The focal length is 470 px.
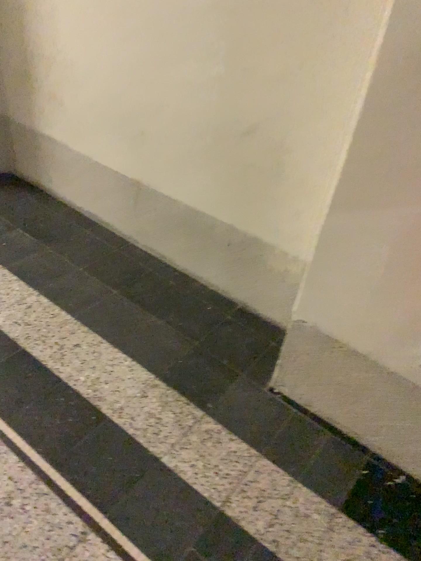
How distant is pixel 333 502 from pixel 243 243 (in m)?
0.87

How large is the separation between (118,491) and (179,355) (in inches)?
19.9

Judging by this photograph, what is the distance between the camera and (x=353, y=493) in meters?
1.26

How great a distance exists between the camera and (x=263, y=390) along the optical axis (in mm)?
1510

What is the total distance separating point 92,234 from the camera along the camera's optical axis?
6.87 ft

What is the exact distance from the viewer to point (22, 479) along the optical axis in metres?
1.18

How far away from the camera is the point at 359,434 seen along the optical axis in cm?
138

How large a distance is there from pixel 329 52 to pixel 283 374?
37.0 inches

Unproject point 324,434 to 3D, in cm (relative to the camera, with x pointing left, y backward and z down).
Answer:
(-35, -140, 48)

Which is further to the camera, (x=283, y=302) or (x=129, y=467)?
(x=283, y=302)

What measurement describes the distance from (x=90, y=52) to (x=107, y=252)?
2.56 feet

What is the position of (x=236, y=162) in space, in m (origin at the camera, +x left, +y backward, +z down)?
(-0.09, -1.56, -0.38)

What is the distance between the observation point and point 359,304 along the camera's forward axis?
3.89 feet

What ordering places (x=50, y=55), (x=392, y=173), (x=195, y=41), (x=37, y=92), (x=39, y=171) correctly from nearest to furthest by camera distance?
(x=392, y=173) → (x=195, y=41) → (x=50, y=55) → (x=37, y=92) → (x=39, y=171)

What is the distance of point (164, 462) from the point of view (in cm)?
126

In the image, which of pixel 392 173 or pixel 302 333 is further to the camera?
pixel 302 333

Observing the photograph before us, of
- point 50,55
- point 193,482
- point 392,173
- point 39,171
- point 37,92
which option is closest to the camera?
point 392,173

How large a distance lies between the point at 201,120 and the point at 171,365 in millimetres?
828

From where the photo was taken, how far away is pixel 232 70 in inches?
55.9

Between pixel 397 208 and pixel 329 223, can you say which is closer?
pixel 397 208

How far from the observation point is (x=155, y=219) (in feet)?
6.28

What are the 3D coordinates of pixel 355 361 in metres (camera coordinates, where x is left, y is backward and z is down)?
(-0.40, -1.27, 0.24)

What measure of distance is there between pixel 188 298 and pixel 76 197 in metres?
0.80
